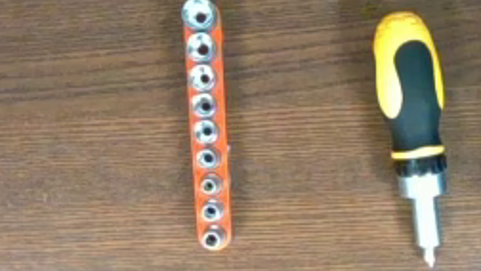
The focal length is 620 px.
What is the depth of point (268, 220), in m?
0.309
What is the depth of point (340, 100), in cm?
30.8
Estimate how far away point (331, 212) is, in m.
0.308
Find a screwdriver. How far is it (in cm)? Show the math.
Pixel: (407, 58)
Edges: (405, 11), (418, 244)
Apparent size = sqrt((418 - 405)^2 + (244 - 11)^2) = 233 px
Real size: about 10.9 cm
Distance from the camera = focal length * real size / apparent size = 620 * 10.9 / 233 = 29.0 cm
